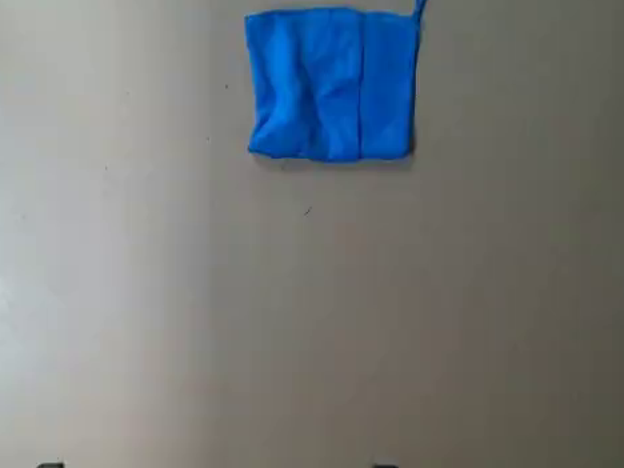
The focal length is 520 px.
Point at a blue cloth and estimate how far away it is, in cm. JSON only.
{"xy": [334, 70], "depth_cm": 52.6}
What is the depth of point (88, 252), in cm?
58.6
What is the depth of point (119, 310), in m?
0.602
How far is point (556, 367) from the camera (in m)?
0.607
